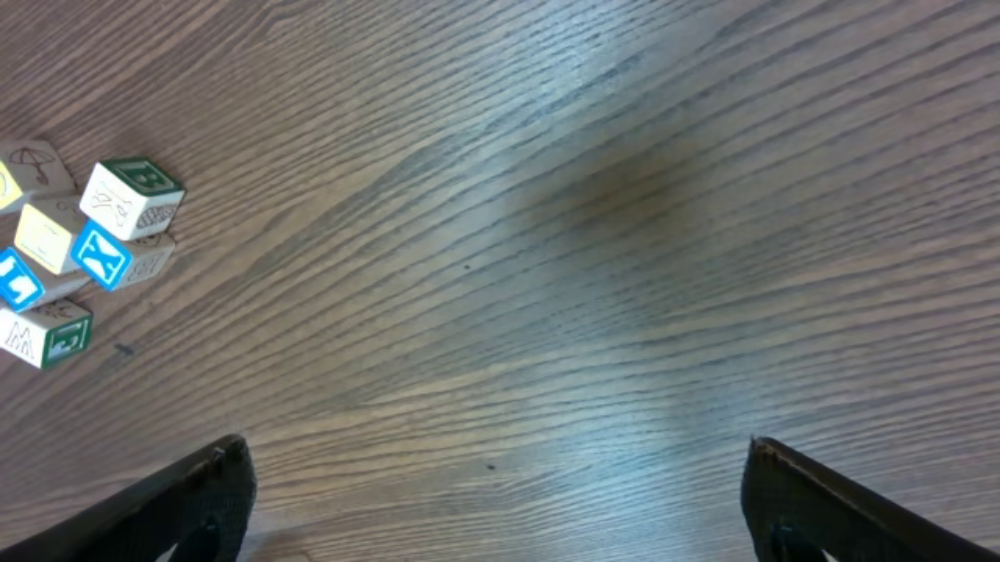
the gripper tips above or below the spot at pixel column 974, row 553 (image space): Above.
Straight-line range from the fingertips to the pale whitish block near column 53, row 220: 29.8cm.
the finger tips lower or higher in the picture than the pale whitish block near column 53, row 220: Lower.
